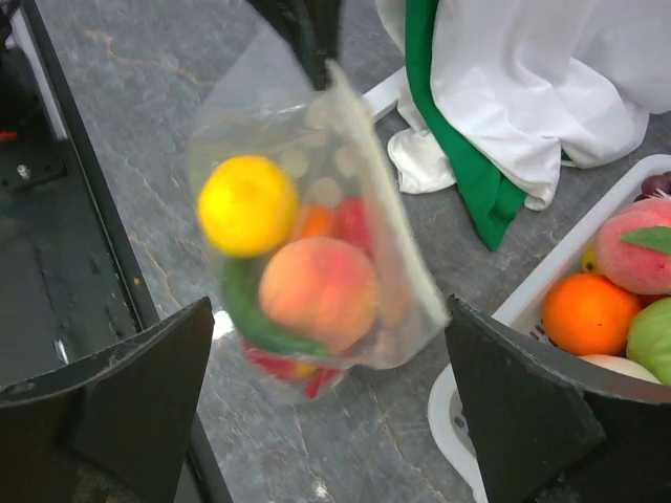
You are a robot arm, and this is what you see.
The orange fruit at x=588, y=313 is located 28.6cm from the end effector's fingertips.
